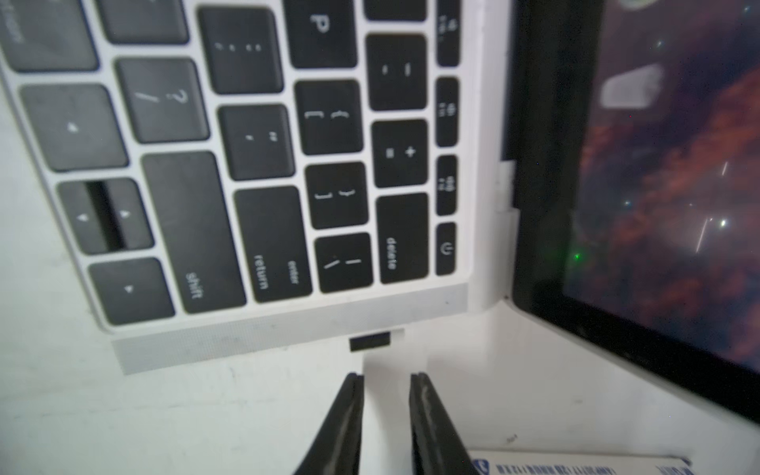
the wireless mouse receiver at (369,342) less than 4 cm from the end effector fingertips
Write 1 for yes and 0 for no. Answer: 1
